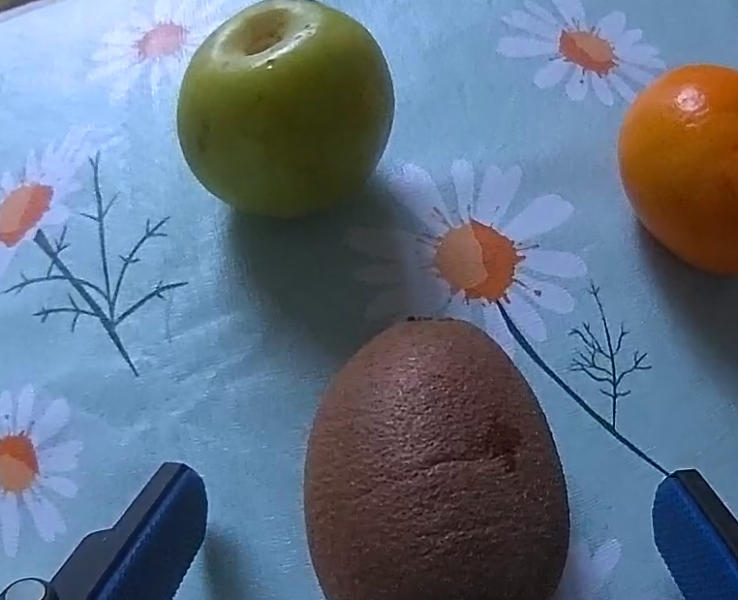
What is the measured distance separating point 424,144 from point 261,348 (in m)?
0.074

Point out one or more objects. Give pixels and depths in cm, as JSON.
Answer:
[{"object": "brown kiwi", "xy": [435, 480], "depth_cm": 9.3}, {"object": "orange", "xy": [720, 168], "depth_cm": 11.7}, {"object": "green apple", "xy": [287, 105], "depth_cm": 11.8}, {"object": "daisy-print tablecloth", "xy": [261, 336], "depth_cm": 14.1}]

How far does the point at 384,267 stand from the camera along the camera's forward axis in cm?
14.9

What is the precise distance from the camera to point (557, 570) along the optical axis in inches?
3.79

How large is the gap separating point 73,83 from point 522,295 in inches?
6.37

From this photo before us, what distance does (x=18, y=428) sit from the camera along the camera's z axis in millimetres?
130

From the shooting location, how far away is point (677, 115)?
0.411 ft

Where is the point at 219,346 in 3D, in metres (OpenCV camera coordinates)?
(-0.036, 0.011, 0.140)

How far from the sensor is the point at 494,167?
16.3cm

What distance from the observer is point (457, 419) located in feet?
0.323

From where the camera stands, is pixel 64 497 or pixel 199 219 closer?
pixel 64 497

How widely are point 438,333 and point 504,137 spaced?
8.2 cm

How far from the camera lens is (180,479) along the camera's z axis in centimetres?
10.9

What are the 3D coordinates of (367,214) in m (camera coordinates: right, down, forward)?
(-0.001, -0.022, 0.156)

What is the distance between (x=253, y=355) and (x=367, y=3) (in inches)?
5.18

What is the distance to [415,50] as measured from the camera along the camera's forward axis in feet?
0.600

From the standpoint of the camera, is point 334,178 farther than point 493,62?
No

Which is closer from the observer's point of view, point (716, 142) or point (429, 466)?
point (429, 466)
